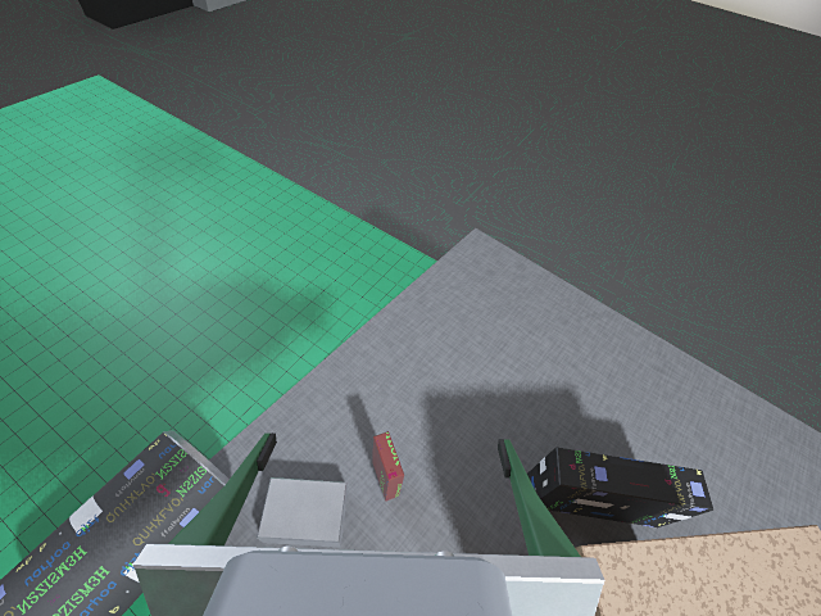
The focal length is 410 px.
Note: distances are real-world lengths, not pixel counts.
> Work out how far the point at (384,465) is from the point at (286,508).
About 8.0 cm.
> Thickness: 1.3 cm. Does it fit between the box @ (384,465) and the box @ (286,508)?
Yes.
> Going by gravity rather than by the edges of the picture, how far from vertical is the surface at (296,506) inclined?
About 90 deg.
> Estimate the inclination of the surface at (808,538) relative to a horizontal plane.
About 0 deg.
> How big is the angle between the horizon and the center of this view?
About 53 deg.
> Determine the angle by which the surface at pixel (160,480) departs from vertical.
About 79 deg.
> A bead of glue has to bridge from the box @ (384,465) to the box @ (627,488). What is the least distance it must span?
About 10.3 cm.
